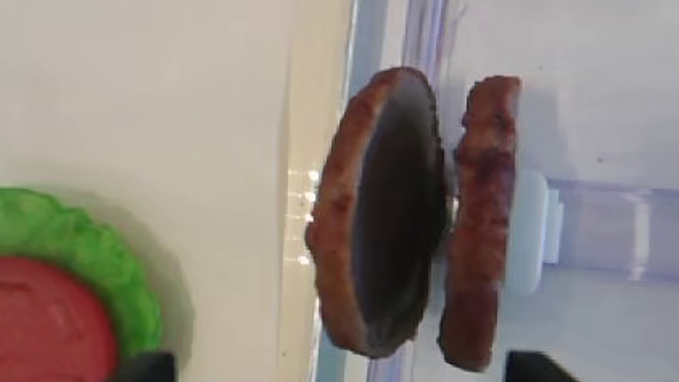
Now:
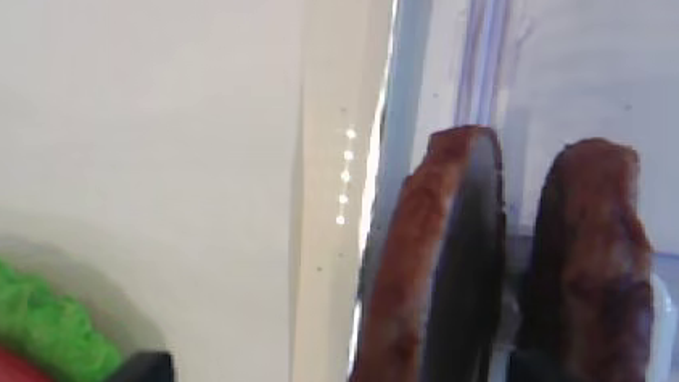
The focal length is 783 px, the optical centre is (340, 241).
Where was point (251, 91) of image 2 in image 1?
[248, 64]
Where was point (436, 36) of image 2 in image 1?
[391, 18]
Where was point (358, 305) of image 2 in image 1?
hidden
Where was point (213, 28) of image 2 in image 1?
[218, 16]
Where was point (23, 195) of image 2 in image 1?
[69, 152]
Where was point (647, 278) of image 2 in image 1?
[510, 151]
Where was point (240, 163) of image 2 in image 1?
[239, 122]
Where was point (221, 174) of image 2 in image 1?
[224, 131]
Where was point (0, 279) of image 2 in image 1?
[52, 211]
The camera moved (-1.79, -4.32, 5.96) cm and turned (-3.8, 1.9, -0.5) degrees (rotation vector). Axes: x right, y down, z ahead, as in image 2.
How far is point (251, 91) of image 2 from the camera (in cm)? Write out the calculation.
Same point in image 1: (248, 64)
Lens distortion: small
Corrected for the turn = (248, 64) rotated by (3.8, -1.9, 0.5) degrees = (222, 7)
Parallax in y = 7 - 91 = -84 px
Pixels from centre = 7 - 241 = -234 px
Depth = (focal length × move down - pixels from centre × move ahead) / parallax = (783 × (-4.32) - (-234) × 5.96) / (-84) = (-3382.56 - (-1394.64)) / (-84) = -1987.92 / (-84) = 23.7 cm
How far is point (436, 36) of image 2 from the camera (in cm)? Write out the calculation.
Same point in image 1: (391, 18)
Lens distortion: small
Corrected for the turn = (391, 18) rotated by (3.8, -1.9, 0.5) degrees = (368, -39)
Parallax in y = -39 - 36 = -75 px
Pixels from centre = -39 - 241 = -280 px
Depth = (focal length × move down - pixels from centre × move ahead) / parallax = (783 × (-4.32) - (-280) × 5.96) / (-75) = (-3382.56 - (-1668.8)) / (-75) = -1713.76 / (-75) = 22.9 cm
